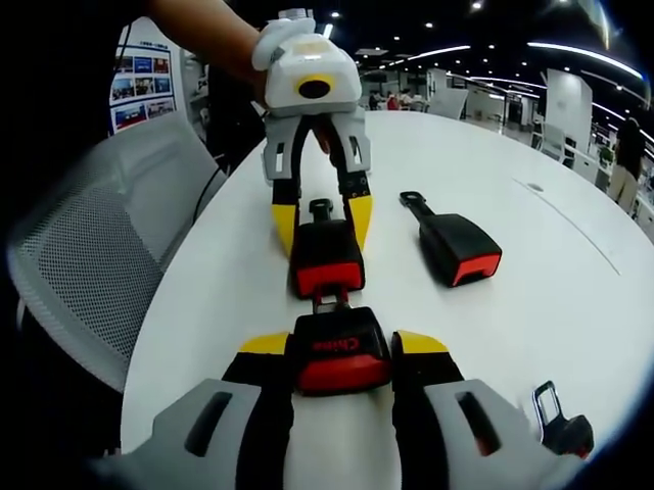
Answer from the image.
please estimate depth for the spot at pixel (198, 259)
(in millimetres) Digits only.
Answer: 204
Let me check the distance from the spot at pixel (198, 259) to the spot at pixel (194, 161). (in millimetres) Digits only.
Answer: 255
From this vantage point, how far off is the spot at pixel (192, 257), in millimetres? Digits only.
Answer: 208
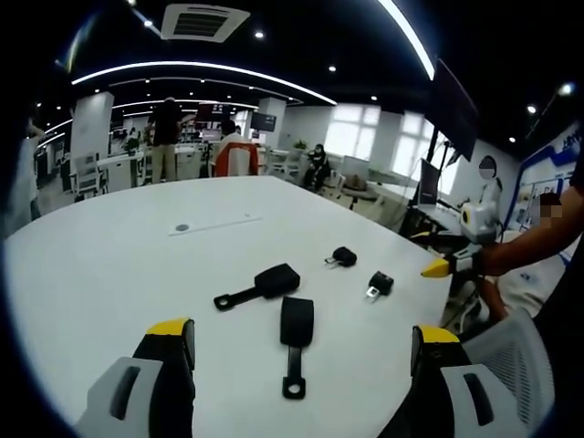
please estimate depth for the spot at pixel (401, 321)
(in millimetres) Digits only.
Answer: 310
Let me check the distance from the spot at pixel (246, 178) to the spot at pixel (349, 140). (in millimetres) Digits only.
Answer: 4589
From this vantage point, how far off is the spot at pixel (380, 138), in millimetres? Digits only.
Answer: 4178
